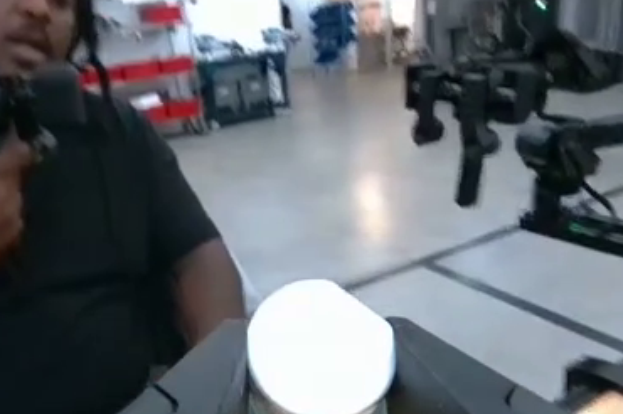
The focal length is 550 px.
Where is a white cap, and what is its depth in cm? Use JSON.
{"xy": [319, 337], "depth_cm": 9.8}
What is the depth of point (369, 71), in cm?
594.4
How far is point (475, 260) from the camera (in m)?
2.673
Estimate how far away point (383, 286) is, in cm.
254.3
